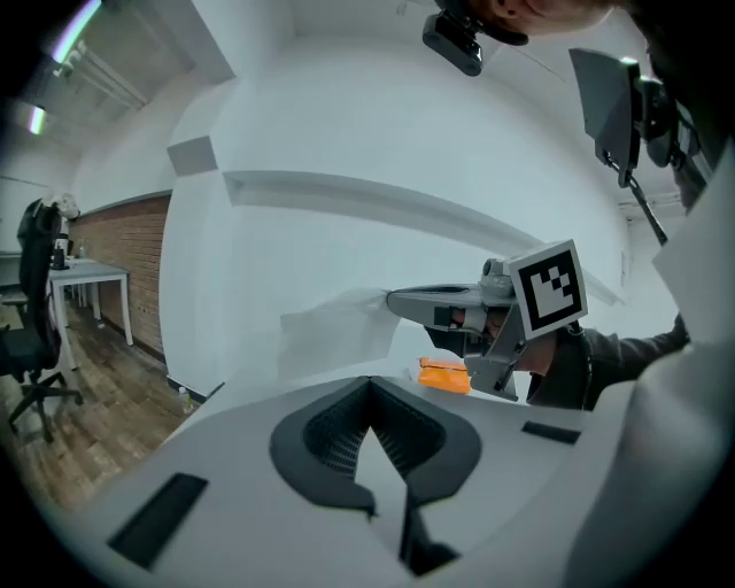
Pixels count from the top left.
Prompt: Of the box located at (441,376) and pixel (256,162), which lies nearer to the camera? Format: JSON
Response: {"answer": "box located at (441,376)"}

